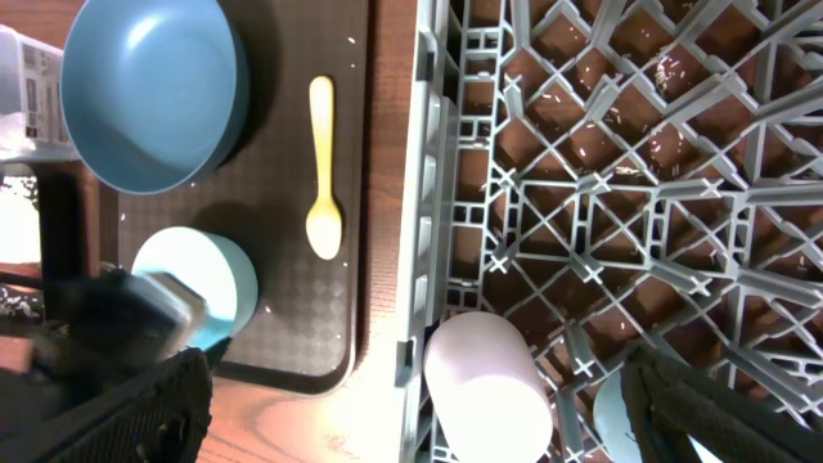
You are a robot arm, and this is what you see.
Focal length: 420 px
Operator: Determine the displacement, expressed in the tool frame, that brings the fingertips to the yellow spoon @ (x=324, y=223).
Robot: left by 3.0 inches, down by 3.0 inches and forward by 10.5 inches
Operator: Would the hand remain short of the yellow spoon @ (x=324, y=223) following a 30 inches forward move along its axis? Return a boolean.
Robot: false
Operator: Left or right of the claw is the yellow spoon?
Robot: left
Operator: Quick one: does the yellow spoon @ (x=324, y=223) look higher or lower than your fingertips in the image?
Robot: higher
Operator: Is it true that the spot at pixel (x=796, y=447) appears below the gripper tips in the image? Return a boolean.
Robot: true
